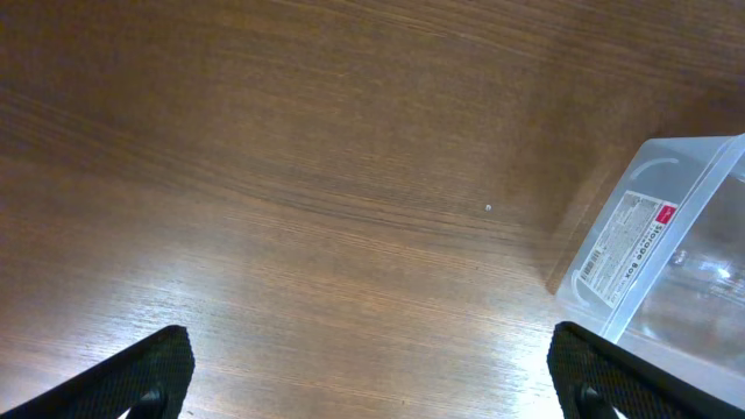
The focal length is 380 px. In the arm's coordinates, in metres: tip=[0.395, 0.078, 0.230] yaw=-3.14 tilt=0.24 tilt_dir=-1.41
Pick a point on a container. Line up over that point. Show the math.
Container: at (660, 220)
Going straight down, the gripper lands at: (383, 189)
Offset right in the image ≈ 0.189 m
Offset up in the image ≈ -0.005 m
Image right, in the arm's axes = (cos(yaw), sin(yaw)) = (cos(-3.14), sin(-3.14)) = (-1.000, -0.002)
Image up, in the arm's axes = (-sin(yaw), cos(yaw)) = (0.002, -1.000)
Move = offset right × image right + offset up × image up = 0.189 × (-1.000, -0.002) + (-0.005) × (0.002, -1.000) = (-0.189, 0.005) m
Goal = tip + move = (0.395, 0.078) + (-0.189, 0.005) = (0.206, 0.083) m
Distance to move = √((-0.189)² + 0.005²) = 0.189 m
Lined up to begin with (within 0.02 m)? 0.189 ≥ 0.02, so no
